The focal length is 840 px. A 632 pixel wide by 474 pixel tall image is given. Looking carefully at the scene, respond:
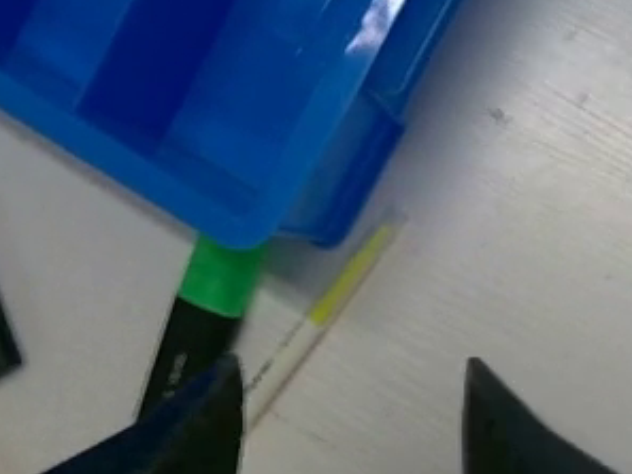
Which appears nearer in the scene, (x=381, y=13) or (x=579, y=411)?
(x=381, y=13)

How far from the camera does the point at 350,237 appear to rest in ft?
1.032

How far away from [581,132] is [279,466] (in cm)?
16.7

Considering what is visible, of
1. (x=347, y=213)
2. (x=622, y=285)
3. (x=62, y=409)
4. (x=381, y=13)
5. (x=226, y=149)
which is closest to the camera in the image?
(x=381, y=13)

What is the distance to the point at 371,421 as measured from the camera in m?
0.307

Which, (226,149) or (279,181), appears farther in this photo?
(226,149)

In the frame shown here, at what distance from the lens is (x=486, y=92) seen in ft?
0.990

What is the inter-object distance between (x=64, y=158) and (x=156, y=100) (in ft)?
0.203

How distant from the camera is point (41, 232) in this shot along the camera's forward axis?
360mm

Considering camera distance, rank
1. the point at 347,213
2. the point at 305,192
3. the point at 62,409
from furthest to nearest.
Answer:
the point at 62,409
the point at 347,213
the point at 305,192

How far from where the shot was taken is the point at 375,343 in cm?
30.9

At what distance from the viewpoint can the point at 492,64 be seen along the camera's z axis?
302mm

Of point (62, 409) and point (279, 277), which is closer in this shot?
point (279, 277)

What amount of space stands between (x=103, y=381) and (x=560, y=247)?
0.190 meters

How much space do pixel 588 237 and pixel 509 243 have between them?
2.8cm

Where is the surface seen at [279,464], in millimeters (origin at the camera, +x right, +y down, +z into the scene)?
(-14, 87, 318)

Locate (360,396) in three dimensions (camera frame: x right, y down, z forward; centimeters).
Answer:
(1.7, 6.0, 31.0)

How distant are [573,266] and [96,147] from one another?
163mm

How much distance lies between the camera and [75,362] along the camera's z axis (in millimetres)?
350

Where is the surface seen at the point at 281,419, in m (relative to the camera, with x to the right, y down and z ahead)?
(-0.013, 0.070, 0.319)

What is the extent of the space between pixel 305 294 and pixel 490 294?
0.231 feet

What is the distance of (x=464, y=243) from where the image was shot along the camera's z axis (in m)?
0.300

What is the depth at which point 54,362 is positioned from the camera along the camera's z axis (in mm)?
354
